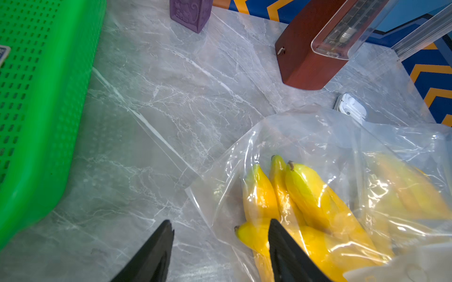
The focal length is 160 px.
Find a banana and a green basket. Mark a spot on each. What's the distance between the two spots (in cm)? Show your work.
Banana: at (259, 198), depth ≈ 16.0 cm
Green basket: at (41, 120), depth ≈ 9.2 cm
Difference across the image ≈ 15.8 cm
Depth difference = 16.0 − 9.2 = 6.8 cm
Total distance = √(difference across the image² + depth difference²) = √(15.8² + 6.8²) = 17.2 cm
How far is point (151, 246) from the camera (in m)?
0.07
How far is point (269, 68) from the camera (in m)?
0.30
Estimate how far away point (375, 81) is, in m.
0.39
